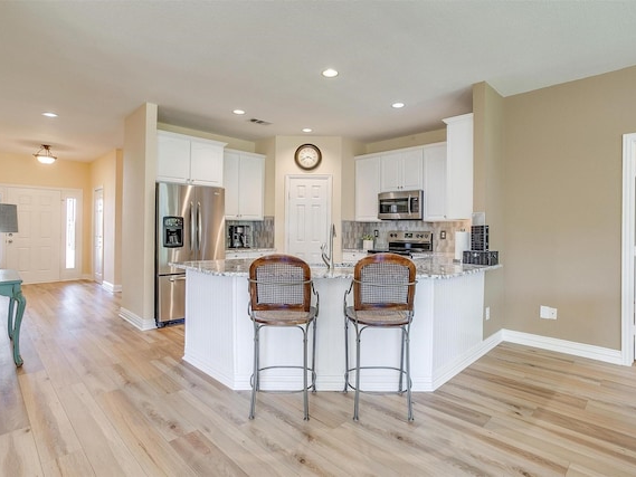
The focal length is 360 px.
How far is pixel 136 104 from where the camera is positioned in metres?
4.24

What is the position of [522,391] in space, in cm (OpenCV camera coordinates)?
(151, 113, 261)

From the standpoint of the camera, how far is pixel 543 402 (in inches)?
95.9

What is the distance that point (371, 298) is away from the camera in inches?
90.2

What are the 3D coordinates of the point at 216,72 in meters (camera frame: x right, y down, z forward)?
(-0.93, -1.52, 3.30)

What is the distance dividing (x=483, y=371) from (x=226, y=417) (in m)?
2.09

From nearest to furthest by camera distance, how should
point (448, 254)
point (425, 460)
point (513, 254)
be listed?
1. point (425, 460)
2. point (513, 254)
3. point (448, 254)

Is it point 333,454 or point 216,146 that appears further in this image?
point 216,146

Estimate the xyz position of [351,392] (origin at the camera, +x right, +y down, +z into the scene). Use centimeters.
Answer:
(25, 113, 261)

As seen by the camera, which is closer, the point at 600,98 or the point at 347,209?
the point at 600,98

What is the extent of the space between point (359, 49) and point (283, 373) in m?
2.58

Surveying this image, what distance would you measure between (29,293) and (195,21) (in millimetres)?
6371

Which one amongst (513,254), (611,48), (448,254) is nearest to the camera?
(611,48)

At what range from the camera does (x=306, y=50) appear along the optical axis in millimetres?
2883

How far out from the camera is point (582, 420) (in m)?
2.21

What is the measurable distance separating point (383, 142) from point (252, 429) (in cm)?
474

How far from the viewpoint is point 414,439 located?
2025 mm

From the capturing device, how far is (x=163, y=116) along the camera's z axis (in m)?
4.68

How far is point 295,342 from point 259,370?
320 millimetres

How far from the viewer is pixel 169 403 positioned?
96.9 inches

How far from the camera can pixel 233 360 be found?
2.72 metres

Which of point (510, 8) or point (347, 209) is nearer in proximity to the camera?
point (510, 8)

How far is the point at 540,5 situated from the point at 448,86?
130 cm
